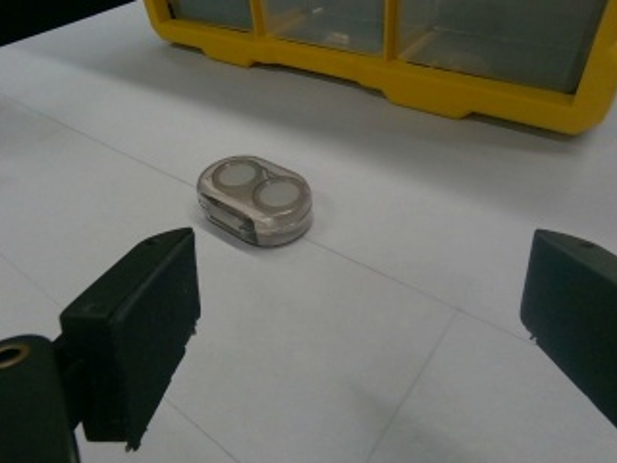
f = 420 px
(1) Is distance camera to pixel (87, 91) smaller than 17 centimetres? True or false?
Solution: false
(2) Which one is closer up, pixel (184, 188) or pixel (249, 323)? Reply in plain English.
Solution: It looks like pixel (249, 323) is nearer.
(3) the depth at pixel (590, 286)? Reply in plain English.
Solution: It's 7.6 centimetres away.
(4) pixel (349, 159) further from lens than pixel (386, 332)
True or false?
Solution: true
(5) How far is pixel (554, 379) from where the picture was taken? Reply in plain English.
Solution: Estimated at 14.3 centimetres.
